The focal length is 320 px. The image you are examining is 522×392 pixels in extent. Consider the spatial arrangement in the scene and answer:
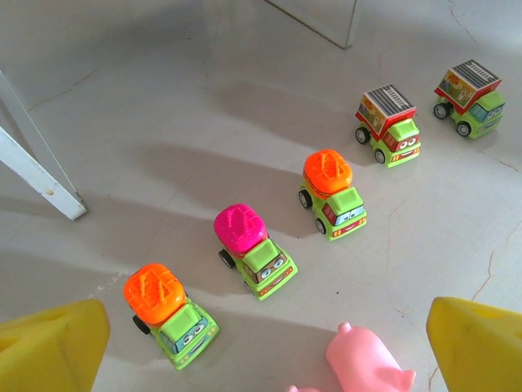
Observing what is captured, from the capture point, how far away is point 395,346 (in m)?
0.177

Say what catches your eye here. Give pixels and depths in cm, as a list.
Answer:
- white shelf leg (36,167): 17.9 cm
- magenta-topped car (249,246): 17.6 cm

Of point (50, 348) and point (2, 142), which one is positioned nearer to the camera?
point (50, 348)

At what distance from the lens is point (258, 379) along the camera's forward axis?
170mm

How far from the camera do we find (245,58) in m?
0.310

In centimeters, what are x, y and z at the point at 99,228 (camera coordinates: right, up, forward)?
(-11.1, -2.2, 21.9)

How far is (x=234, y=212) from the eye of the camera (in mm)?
184

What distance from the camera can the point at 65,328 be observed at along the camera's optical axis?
0.251 ft

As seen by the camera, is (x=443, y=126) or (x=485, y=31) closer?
(x=443, y=126)

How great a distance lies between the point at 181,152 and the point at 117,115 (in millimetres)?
74

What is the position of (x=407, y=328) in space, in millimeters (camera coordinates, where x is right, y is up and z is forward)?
(83, -76, 182)

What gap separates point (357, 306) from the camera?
7.43 inches

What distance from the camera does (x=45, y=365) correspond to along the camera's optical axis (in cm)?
7.0

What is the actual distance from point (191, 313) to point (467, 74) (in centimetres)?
25.3

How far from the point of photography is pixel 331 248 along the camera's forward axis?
0.208 meters

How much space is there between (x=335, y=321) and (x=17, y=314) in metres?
0.189

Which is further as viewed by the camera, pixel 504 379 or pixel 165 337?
pixel 165 337

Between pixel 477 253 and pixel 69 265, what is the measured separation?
0.263 metres
